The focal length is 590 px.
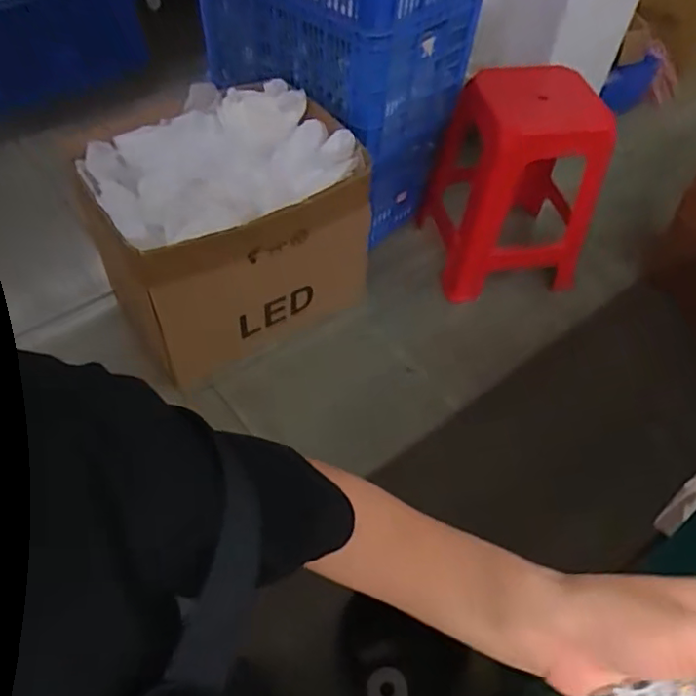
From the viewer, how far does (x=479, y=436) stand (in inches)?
83.76

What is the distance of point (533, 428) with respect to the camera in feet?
6.605

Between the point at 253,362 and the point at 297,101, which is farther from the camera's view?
the point at 253,362

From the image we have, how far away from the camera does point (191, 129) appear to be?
1.410m

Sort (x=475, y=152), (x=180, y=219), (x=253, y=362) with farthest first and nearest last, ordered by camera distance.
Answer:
(x=475, y=152)
(x=253, y=362)
(x=180, y=219)

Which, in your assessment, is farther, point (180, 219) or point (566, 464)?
point (566, 464)

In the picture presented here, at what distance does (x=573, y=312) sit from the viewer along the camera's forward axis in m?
1.676

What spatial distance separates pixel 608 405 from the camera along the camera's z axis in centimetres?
188.2

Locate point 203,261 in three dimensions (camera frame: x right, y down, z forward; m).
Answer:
(-0.294, -0.175, 1.206)

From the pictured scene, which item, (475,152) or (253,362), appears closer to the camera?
(253,362)

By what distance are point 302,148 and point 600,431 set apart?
1295 mm

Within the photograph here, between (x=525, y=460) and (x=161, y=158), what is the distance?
147.7cm

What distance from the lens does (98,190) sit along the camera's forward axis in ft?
4.266

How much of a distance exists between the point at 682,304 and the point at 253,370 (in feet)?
3.923

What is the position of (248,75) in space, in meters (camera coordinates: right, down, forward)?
(-0.287, -0.782, 1.705)

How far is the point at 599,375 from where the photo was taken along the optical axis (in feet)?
6.148

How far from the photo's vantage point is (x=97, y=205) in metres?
1.269

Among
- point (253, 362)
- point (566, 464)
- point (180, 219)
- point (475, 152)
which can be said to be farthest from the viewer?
point (566, 464)

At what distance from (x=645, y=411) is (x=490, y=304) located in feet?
2.018

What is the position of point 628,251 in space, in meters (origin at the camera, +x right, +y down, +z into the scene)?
(0.824, -0.285, 1.745)

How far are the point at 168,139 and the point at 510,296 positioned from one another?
99.2 cm

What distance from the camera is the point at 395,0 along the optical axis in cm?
125.2

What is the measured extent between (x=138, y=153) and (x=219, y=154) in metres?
0.195
